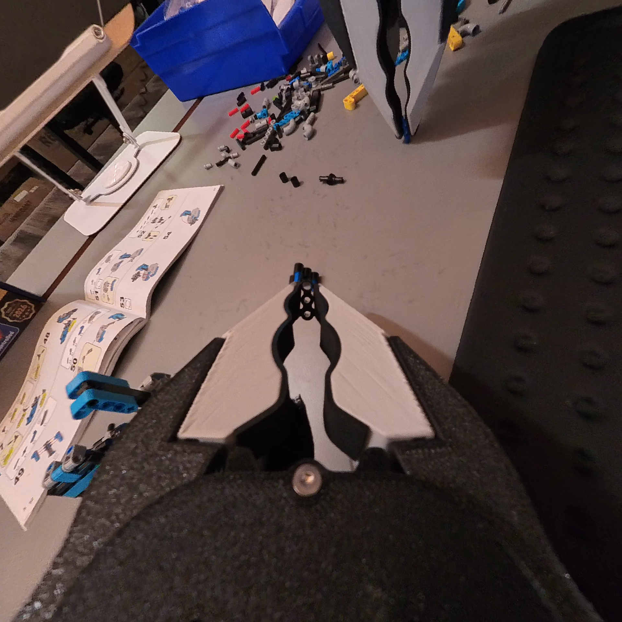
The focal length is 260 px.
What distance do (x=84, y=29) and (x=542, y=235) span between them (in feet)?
1.698

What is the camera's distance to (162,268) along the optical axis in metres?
0.278

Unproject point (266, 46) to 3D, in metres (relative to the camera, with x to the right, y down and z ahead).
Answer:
(-0.061, -0.366, 0.361)

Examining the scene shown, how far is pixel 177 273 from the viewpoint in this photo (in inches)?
11.15

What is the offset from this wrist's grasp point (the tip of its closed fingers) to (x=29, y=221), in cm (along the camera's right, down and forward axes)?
(-287.5, -90.3, 251.1)

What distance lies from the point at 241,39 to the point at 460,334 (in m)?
0.484

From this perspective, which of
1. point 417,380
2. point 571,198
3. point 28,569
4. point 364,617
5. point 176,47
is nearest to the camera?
point 364,617

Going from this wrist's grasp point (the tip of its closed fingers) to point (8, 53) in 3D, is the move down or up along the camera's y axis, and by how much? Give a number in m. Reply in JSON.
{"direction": "up", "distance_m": 0.264}

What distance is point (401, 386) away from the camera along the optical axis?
76 mm

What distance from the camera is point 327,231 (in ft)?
0.755

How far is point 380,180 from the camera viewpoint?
23.3 cm

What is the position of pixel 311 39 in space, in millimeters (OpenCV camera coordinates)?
(0, -430, 414)

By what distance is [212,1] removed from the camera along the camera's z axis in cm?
33.4

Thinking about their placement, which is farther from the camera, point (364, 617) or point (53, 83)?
point (53, 83)

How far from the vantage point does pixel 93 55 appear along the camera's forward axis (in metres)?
0.310

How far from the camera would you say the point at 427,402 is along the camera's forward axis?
72 mm

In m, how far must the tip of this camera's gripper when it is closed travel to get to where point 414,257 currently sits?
0.086

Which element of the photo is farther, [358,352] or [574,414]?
[574,414]

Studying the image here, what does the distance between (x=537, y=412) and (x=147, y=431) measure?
0.147m

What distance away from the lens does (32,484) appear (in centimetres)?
22.3

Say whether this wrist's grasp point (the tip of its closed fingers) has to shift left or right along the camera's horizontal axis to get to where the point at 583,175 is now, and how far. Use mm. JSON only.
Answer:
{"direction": "right", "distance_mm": 156}

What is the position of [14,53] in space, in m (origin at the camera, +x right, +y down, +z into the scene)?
(-0.323, -0.280, 0.284)

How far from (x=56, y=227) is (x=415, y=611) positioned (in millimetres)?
673

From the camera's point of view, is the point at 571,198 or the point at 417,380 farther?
the point at 571,198

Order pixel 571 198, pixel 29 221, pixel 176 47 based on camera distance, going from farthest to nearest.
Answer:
pixel 29 221
pixel 176 47
pixel 571 198

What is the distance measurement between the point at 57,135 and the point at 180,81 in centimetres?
158.7

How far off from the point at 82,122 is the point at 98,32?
7.197ft
